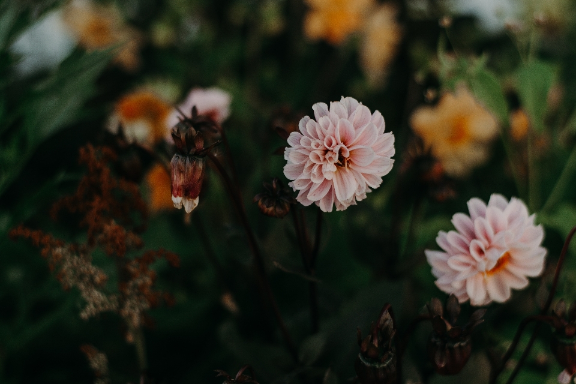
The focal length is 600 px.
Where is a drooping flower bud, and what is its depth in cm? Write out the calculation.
Position in the image: (188, 161)
Edges: (186, 212), (193, 108)
Size in the image = sqrt((193 - 186)^2 + (212 - 108)^2) = 104 px
Actual size ≈ 5.8 cm
Depth = focal length * actual size / size in the image = 600 * 5.8 / 104 = 33.5 cm
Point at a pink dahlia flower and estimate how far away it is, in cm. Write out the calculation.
Position in the image: (488, 251)
Edges: (438, 286), (533, 220)
Size in the image = sqrt((533 - 438)^2 + (286 - 220)^2) = 116 px
Actual size ≈ 6.8 cm
Depth = focal length * actual size / size in the image = 600 * 6.8 / 116 = 35.2 cm
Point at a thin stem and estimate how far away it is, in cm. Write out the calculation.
Position in the image: (256, 254)
Edges: (209, 153), (296, 360)
Size in the image = sqrt((296 - 209)^2 + (360 - 153)^2) = 225 px
Actual size ≈ 14.4 cm
Depth = focal length * actual size / size in the image = 600 * 14.4 / 225 = 38.4 cm
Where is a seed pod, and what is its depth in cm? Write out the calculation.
Position in the image: (275, 199)
Edges: (267, 182), (282, 217)
Size in the image = sqrt((282 - 267)^2 + (217 - 182)^2) = 38 px
Actual size ≈ 2.2 cm
Depth = focal length * actual size / size in the image = 600 * 2.2 / 38 = 34.7 cm
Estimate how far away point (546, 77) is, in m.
0.509
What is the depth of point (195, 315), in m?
0.524
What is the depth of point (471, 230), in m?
0.356
